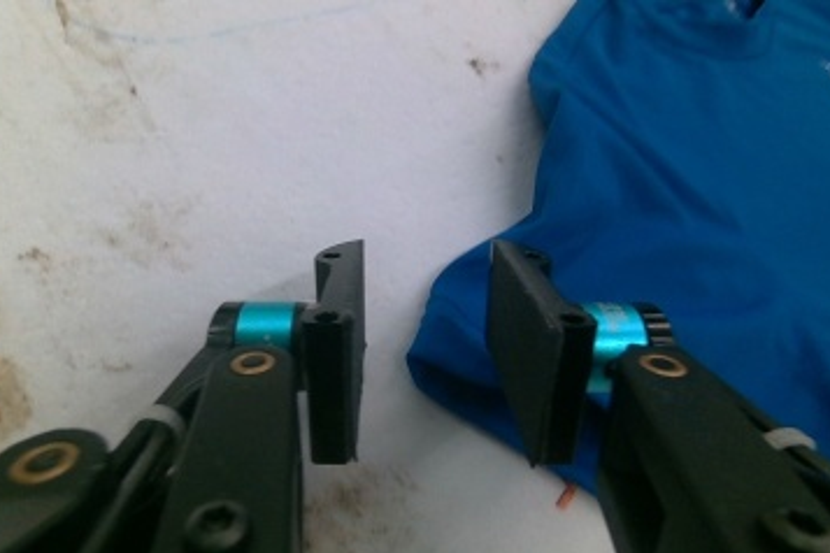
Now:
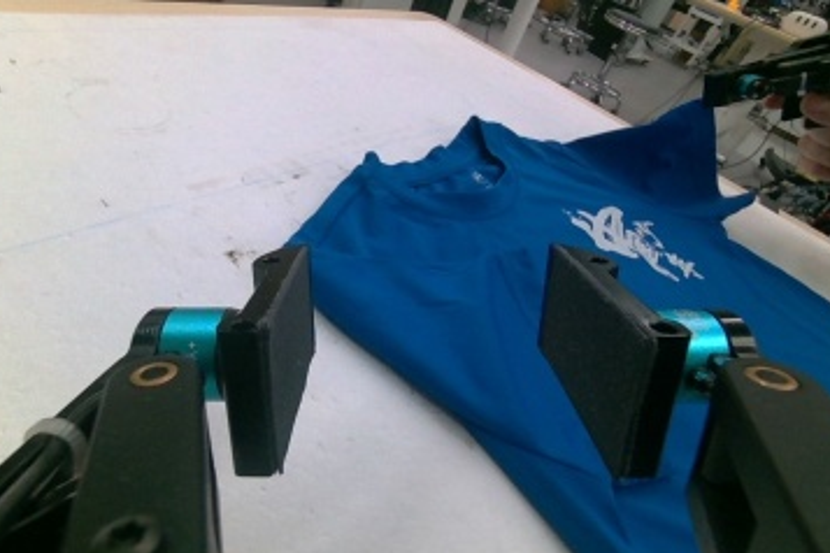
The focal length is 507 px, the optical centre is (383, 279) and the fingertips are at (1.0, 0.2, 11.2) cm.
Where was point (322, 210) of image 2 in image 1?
[567, 21]
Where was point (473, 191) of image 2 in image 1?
[727, 22]
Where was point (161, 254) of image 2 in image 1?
[404, 53]
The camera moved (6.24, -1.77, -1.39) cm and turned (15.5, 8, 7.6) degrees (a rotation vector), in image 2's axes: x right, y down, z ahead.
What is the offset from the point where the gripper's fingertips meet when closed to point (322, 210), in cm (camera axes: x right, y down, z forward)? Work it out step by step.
Match in image 1: (567, 21)
Lens distortion: small
Corrected for the turn = (567, 21) rotated by (-15.5, -8, -7.6) degrees = (455, 167)
Disparity in x = 455 - 322 = 133 px
Pixels from centre = 455 - 383 = 72 px
Depth = (focal length × move right - pixels from centre × move ahead) / disparity = (507 × 6.24 - 72 × (-1.39)) / 133 = (3163.68 - (-100.08)) / 133 = 3263.76 / 133 = 24.5 cm
Right of the camera = (x - centre x) × depth / focal length = (322 - 383) × 24.5 / 507 = -2.9 cm
Down from the camera = (y - centre y) × depth / focal length = (210 - 279) × 24.5 / 507 = -3.3 cm
From the fingertips = (right, down, depth) - fingertips = (-2.9, -3.3, 24.5) - (1.0, 0.2, 11.2) = (-3.9, -3.5, 13.3) cm
Is that point where the fingertips would close? no
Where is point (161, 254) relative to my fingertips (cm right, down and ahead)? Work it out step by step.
Match in image 1: (404, 53)
Lens distortion: small
Corrected for the turn = (404, 53) rotated by (-15.5, -8, -7.6) degrees = (315, 206)
Disparity in x = 315 - 161 = 154 px
Pixels from centre = 315 - 383 = -68 px
Depth = (focal length × move right - pixels from centre × move ahead) / disparity = (507 × 6.24 - (-68) × (-1.39)) / 154 = (3163.68 - 94.52) / 154 = 3069.16 / 154 = 19.9 cm
Right of the camera = (x - centre x) × depth / focal length = (161 - 383) × 19.9 / 507 = -8.7 cm
Down from the camera = (y - centre y) × depth / focal length = (254 - 279) × 19.9 / 507 = -1.0 cm
From the fingertips = (right, down, depth) - fingertips = (-8.7, -1.0, 19.9) - (1.0, 0.2, 11.2) = (-9.7, -1.2, 8.7) cm
Is that point where the fingertips would close? no
